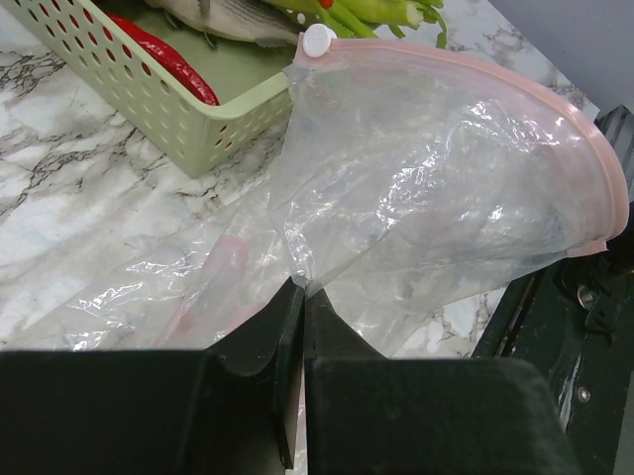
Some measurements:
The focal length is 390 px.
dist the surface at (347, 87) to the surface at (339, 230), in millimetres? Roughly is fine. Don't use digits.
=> sixty-four millimetres
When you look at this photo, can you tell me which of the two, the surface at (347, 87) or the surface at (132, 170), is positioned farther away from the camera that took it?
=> the surface at (132, 170)
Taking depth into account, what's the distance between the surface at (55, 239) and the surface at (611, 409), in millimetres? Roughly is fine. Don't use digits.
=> four hundred fifty-nine millimetres
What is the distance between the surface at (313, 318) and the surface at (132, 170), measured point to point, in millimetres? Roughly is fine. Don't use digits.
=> two hundred eighteen millimetres
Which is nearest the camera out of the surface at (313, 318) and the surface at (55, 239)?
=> the surface at (313, 318)
